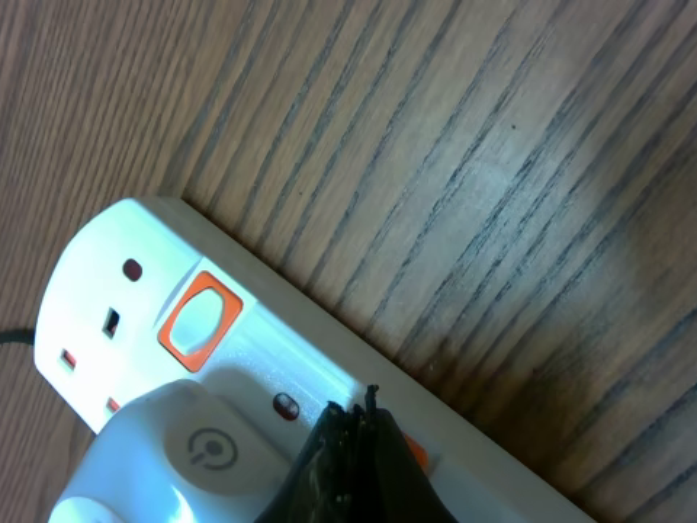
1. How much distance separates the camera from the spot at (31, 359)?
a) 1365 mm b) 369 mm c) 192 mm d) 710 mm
c
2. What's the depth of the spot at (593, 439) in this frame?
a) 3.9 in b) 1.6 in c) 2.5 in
a
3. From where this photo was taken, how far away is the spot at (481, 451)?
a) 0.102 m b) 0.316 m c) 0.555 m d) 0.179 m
a
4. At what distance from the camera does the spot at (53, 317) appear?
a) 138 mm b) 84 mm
a
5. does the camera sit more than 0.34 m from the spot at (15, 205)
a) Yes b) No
b
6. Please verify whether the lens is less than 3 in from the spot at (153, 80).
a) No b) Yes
a
